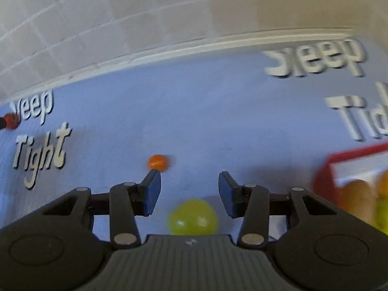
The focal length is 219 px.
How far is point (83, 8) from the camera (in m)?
0.286
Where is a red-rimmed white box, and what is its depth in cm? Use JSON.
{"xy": [335, 164], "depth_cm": 17.6}
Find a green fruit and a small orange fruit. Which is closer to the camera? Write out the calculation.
Green fruit: pixel (192, 218), depth ≈ 19.1 cm
Small orange fruit: pixel (157, 162), depth ≈ 26.2 cm
Comparison: 19.1 < 26.2
Closer: green fruit
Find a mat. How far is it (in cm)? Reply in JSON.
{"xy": [218, 126], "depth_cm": 28.4}
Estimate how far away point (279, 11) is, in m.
0.301
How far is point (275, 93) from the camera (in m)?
0.293
